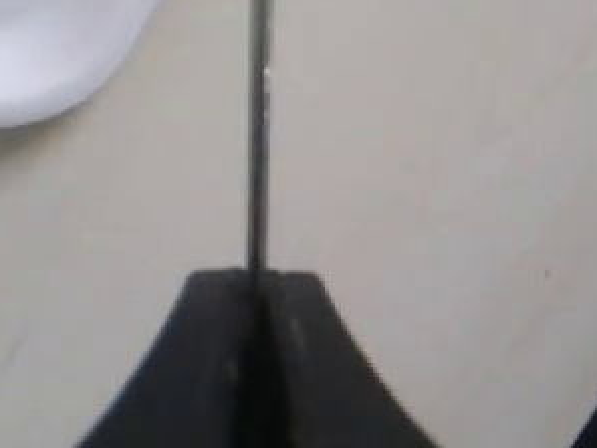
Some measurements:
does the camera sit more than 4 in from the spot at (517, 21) Yes
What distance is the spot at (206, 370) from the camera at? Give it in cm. 9 cm
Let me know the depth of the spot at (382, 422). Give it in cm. 9 cm
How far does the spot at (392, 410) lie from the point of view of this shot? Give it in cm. 9 cm
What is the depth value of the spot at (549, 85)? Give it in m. 0.24 m
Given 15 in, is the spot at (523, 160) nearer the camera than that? Yes
